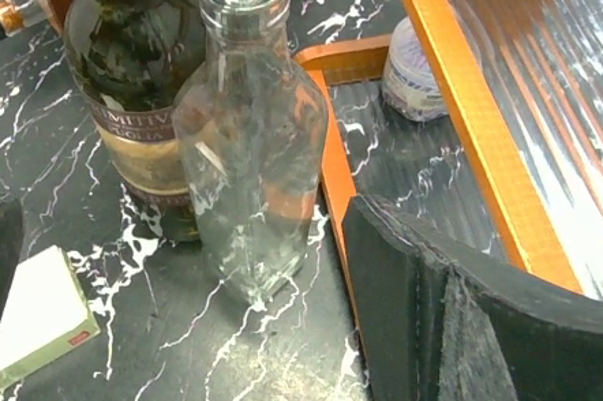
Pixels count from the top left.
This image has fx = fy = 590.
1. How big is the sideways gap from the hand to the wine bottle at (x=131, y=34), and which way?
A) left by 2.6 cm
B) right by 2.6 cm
A
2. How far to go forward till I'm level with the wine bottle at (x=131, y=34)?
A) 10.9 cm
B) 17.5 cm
A
